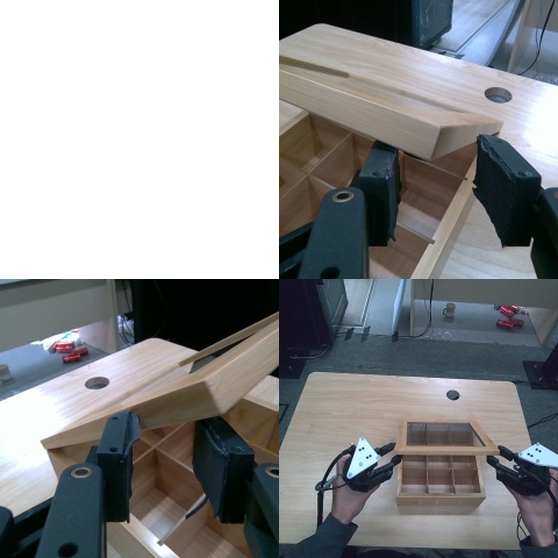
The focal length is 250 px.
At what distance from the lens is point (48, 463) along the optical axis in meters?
0.35

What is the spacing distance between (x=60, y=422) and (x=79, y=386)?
4.46 inches

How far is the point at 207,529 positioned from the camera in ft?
0.83

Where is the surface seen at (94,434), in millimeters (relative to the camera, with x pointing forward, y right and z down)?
(173, -31, 11)

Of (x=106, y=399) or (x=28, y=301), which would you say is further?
(x=28, y=301)

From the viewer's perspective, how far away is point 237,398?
0.09 meters

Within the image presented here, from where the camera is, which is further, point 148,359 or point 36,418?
point 148,359

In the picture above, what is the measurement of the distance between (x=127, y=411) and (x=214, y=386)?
1.48 inches

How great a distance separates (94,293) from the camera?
174.6cm

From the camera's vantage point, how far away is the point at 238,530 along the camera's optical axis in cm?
22.3

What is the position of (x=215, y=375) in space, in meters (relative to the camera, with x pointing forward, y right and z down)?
(0.080, 0.024, -0.014)

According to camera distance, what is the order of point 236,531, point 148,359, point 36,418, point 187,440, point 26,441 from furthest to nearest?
1. point 148,359
2. point 36,418
3. point 26,441
4. point 187,440
5. point 236,531

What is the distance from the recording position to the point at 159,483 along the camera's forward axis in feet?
0.93

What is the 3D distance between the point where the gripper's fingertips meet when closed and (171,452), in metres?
0.18

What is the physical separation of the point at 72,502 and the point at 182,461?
268 millimetres

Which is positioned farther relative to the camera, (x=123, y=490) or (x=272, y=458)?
(x=272, y=458)

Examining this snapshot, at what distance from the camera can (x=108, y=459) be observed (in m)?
0.07

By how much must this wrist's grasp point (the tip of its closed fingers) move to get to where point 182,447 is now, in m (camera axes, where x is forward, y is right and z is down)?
(0.189, 0.042, 0.028)

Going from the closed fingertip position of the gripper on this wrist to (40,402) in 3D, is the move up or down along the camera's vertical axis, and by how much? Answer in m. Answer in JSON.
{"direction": "up", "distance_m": 0.036}

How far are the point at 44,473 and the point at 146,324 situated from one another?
55.37 inches

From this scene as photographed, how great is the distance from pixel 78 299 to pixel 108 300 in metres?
0.24

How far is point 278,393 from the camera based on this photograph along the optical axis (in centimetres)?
44.4

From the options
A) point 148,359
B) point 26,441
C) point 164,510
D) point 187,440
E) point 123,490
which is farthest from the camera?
point 148,359

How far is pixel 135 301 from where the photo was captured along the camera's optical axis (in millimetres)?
1482

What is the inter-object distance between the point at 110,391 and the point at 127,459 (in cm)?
41.7

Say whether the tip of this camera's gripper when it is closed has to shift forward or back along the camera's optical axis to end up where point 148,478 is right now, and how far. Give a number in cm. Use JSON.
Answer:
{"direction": "forward", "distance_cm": 16.1}

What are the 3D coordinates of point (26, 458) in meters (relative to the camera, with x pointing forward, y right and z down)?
(0.355, -0.159, 0.056)
